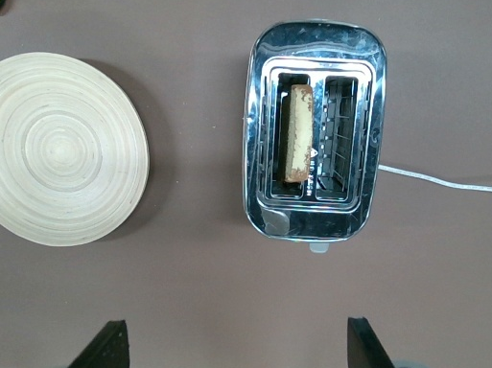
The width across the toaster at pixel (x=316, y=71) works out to 155 mm.
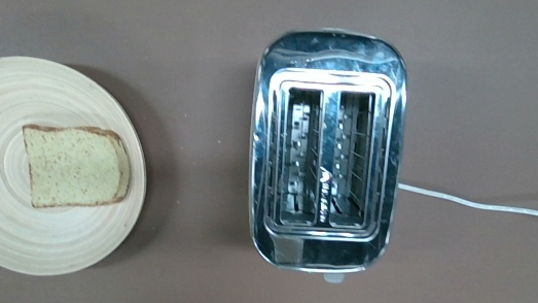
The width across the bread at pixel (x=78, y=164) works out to 143 mm.
